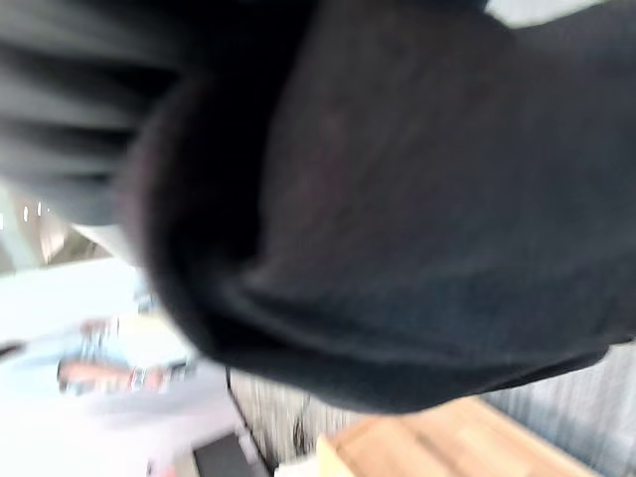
far object the spot at pixel (571, 313) vs the spot at pixel (351, 452):
spot at pixel (351, 452)
nearer of the spot at pixel (633, 310) and the spot at pixel (290, 285):
spot at pixel (290, 285)
est. distance the spot at pixel (633, 310) to the spot at pixel (370, 102) (millimeters):
106
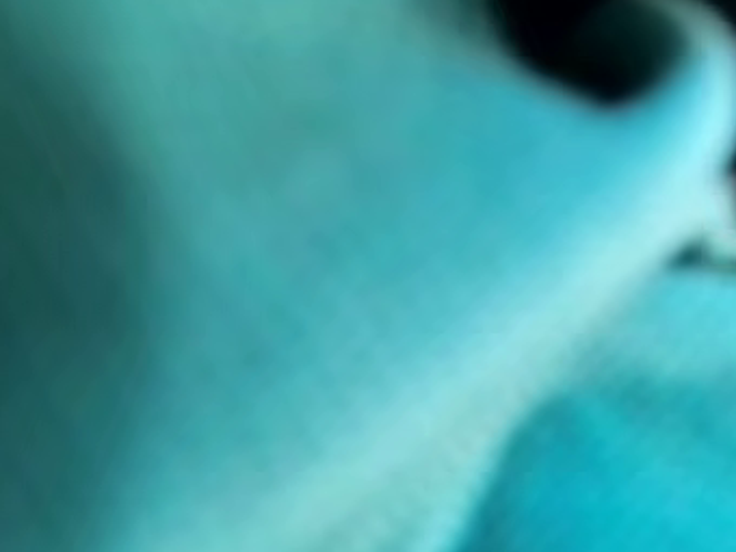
est. distance the spot at pixel (429, 295) to the spot at pixel (146, 195) (millimeters):
19
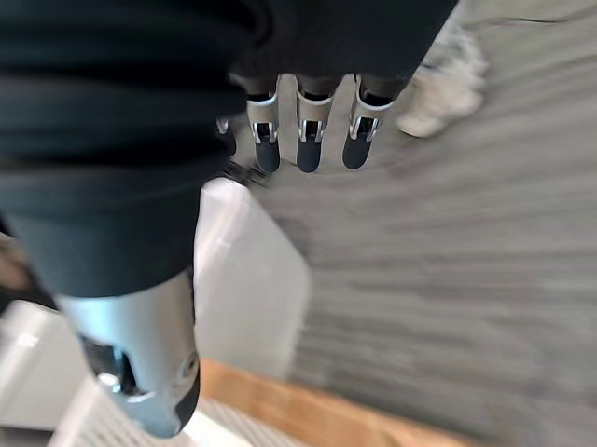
est. distance the spot at pixel (273, 52) to the spot at pixel (184, 281) (millimeters):
58
